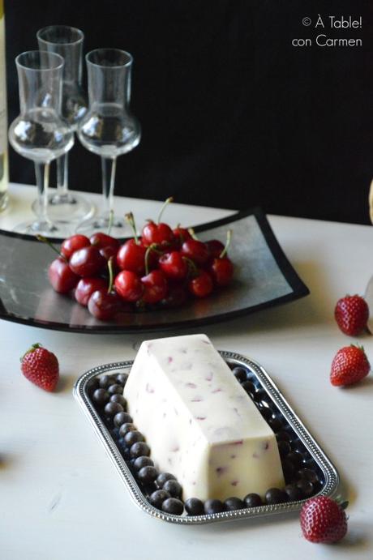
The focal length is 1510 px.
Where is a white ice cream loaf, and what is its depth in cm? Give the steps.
Position in the image: (200, 421)
Edges: (142, 344), (262, 495)
Size in the image = sqrt((262 - 142)^2 + (495 - 344)^2) = 193 px
True size: about 13.5 cm
Depth = focal length * true size / size in the image = 1510 * 13.5 / 193 = 105.6 cm
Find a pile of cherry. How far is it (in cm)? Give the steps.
Position in the image: (140, 269)
Edges: (48, 274), (231, 262)
Size in the image = sqrt((231 - 48)^2 + (274 - 262)^2) = 183 px
True size: about 15.3 cm
Depth = focal length * true size / size in the image = 1510 * 15.3 / 183 = 126.2 cm
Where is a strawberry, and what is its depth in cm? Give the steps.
Position in the image: (323, 520)
Edges: (303, 504), (344, 536)
Size in the image = sqrt((344 - 303)^2 + (536 - 504)^2) = 52 px
True size: about 3.4 cm
Depth = focal length * true size / size in the image = 1510 * 3.4 / 52 = 98.7 cm
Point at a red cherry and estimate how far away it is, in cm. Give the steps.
Position in the image: (87, 262)
Edges: (69, 264), (104, 258)
Size in the image = sqrt((104 - 69)^2 + (264 - 258)^2) = 36 px
True size: about 2.9 cm
Depth = focal length * true size / size in the image = 1510 * 2.9 / 36 = 121.6 cm
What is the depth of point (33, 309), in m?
1.237
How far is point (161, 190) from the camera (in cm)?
151.4
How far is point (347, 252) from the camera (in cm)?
139.5
